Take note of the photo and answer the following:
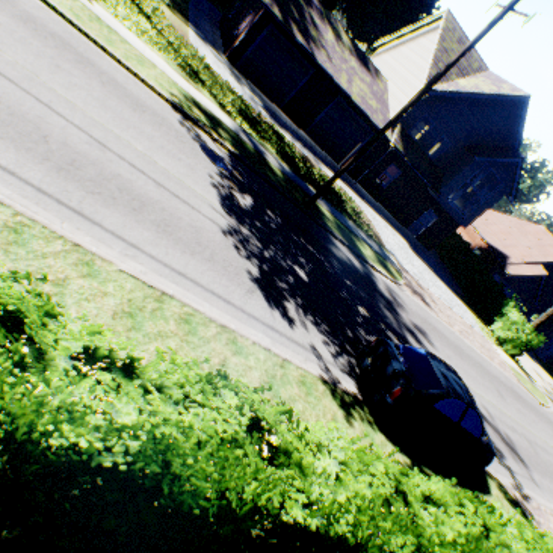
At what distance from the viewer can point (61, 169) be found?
27.7 feet

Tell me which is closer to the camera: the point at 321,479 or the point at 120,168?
the point at 321,479

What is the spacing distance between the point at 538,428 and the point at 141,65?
902 inches

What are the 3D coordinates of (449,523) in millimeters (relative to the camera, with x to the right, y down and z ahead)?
(2265, 3223, 6028)

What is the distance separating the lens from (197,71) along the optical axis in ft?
65.5

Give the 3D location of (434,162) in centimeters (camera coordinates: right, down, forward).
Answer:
(1076, -766, 3229)

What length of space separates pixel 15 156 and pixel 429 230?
3187 cm

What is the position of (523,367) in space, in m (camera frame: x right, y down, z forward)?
(17.28, 6.40, 32.30)

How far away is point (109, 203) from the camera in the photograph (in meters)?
8.81

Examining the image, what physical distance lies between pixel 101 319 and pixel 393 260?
18826 millimetres

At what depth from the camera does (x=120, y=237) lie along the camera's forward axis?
832 centimetres

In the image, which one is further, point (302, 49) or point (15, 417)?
point (302, 49)

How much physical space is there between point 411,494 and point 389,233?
2387 cm

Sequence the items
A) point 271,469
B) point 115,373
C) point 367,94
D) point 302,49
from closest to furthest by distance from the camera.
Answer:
point 115,373
point 271,469
point 302,49
point 367,94

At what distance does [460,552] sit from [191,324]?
4979 mm

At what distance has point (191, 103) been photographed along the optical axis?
16.2 m

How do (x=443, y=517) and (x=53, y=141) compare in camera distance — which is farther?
(x=53, y=141)

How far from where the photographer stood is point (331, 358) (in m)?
11.0

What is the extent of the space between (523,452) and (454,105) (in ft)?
70.7

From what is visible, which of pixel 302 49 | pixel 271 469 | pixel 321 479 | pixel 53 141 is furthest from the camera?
pixel 302 49

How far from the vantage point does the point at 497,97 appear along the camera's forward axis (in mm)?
29644

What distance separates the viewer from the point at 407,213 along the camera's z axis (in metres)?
34.5

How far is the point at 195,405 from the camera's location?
13.9 feet
